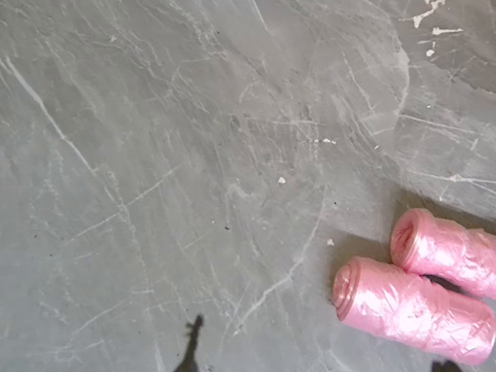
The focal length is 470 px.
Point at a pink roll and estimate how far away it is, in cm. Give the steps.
Location: (387, 302)
Opposite edges: (334, 284), (495, 337)
Size in the image = √((495 - 334)² + (337 - 284)²) = 169 px
Actual size ≈ 10.3 cm
Distance from the camera = focal length × actual size / size in the image = 470 × 10.3 / 169 = 28.6 cm
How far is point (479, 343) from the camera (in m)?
0.28
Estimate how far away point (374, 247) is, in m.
0.32
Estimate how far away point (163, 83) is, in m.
0.30
